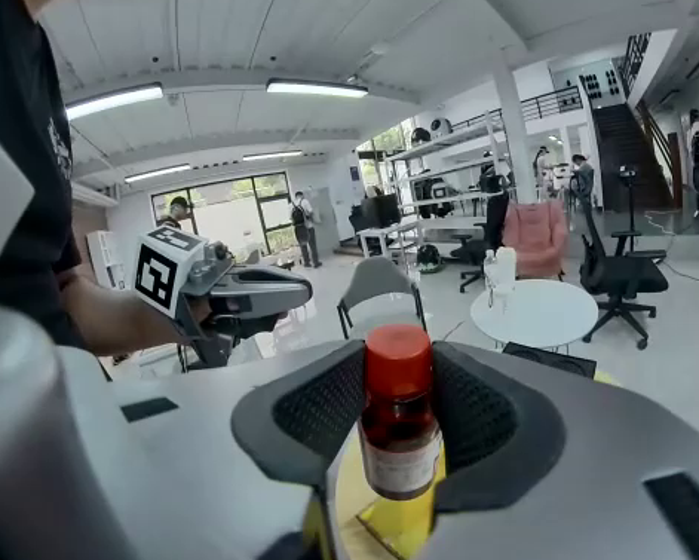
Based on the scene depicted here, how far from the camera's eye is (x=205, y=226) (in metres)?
5.32

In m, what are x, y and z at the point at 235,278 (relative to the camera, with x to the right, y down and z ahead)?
(-0.133, 0.001, 0.261)

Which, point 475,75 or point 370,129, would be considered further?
point 370,129

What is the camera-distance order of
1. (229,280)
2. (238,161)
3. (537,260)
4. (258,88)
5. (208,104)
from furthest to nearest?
(238,161) → (208,104) → (258,88) → (537,260) → (229,280)

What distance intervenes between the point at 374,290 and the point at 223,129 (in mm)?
3800

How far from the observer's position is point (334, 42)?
5.028ft

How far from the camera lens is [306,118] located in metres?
3.40

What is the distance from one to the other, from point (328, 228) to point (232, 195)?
261.8 centimetres

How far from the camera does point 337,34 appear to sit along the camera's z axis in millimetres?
1420

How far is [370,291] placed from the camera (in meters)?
1.59

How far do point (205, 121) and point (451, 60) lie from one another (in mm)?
3667

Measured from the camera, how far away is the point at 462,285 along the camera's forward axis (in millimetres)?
2264

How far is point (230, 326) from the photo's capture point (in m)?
0.27

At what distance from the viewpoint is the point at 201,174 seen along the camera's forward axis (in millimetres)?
4803

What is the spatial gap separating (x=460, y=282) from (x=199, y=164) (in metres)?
5.76

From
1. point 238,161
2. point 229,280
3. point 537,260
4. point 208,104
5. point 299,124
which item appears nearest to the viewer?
point 229,280

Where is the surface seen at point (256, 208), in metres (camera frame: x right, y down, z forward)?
(-2.492, -1.761, 5.643)

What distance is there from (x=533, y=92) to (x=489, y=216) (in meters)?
7.78

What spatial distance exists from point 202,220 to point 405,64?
559.4cm

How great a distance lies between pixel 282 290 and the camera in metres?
0.25

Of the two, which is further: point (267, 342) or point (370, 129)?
point (370, 129)

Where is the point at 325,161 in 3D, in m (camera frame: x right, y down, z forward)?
(-0.723, -3.059, 5.422)

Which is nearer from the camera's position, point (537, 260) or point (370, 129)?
point (537, 260)
